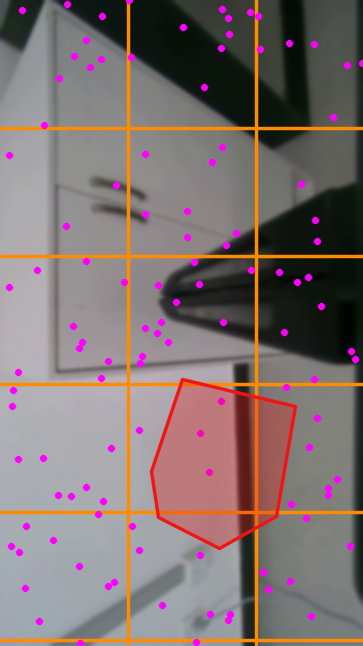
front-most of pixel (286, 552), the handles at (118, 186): the handles at (118, 186)
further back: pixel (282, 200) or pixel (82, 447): pixel (282, 200)
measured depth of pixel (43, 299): 386 mm
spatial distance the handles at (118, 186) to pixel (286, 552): 1047 mm
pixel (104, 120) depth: 461 mm
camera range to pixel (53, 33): 421 mm
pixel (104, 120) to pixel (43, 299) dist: 272 mm
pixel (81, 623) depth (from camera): 659 mm
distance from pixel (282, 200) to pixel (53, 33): 542 mm
